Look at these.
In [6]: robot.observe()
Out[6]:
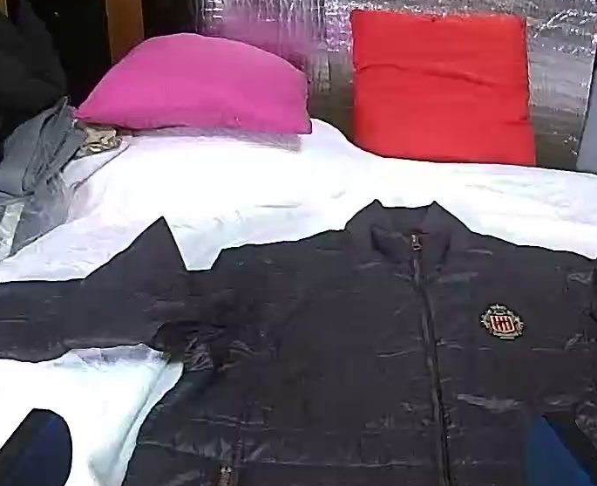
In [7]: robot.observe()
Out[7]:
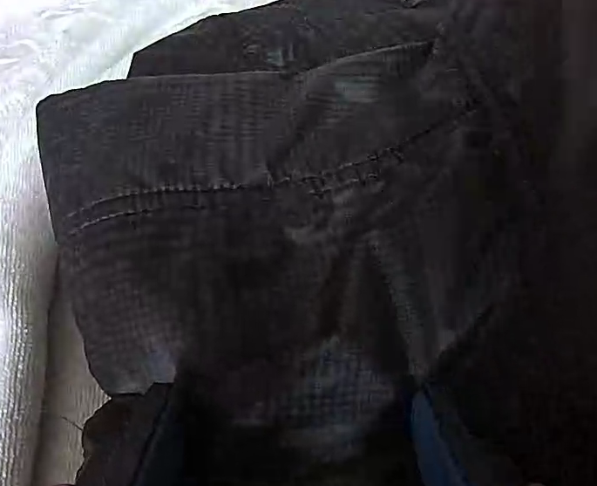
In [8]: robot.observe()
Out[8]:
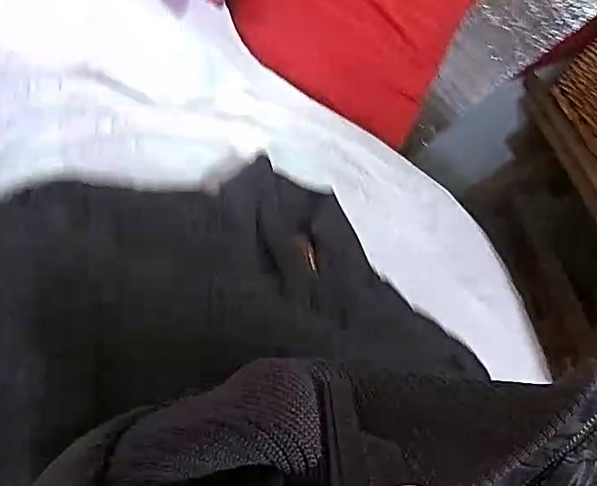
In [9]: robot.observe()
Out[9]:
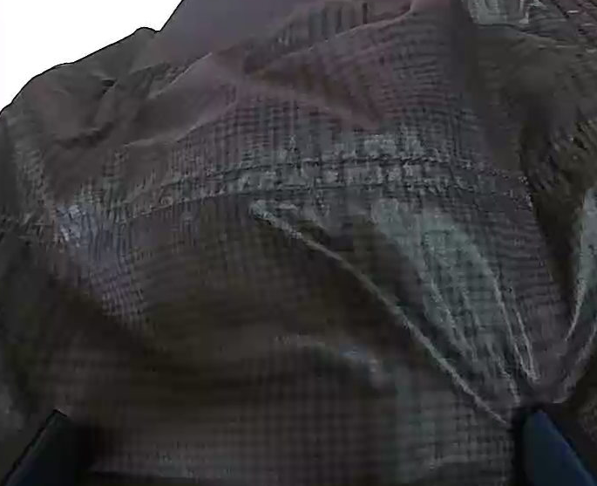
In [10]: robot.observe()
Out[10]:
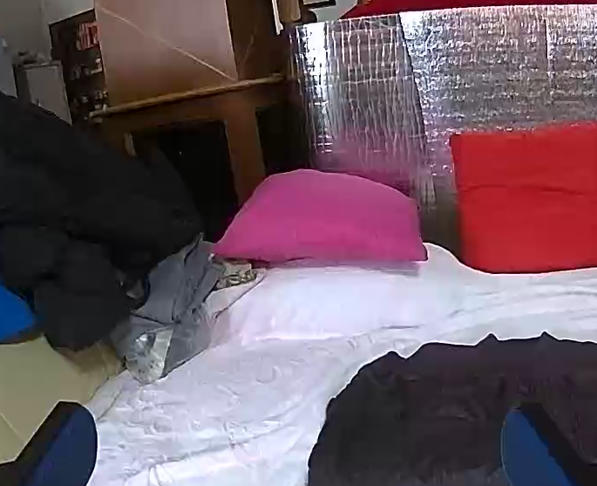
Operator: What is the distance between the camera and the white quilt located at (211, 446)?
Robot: Approx. 66.0cm.
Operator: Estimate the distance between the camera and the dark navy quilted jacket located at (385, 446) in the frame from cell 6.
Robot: Approx. 40.2cm.
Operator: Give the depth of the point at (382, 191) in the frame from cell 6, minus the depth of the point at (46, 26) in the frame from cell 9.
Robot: 37.3cm.
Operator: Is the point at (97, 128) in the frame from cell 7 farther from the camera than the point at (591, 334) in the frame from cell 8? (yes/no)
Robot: No.
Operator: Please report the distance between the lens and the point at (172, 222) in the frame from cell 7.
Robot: Approx. 13.1cm.
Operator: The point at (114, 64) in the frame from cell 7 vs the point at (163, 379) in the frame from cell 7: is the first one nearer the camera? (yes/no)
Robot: No.
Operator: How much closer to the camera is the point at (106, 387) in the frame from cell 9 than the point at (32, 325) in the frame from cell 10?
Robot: 65.6cm.
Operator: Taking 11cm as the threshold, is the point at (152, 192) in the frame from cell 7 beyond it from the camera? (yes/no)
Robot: Yes.
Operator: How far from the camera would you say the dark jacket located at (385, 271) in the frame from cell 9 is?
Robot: Approx. 11.6cm.
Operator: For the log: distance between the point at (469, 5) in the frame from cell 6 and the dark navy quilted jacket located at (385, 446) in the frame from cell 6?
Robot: Approx. 102.6cm.
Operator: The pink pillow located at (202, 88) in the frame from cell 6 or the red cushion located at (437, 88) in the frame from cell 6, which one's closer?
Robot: The pink pillow.
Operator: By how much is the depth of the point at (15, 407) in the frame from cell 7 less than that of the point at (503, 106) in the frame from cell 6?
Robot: 88.0cm.
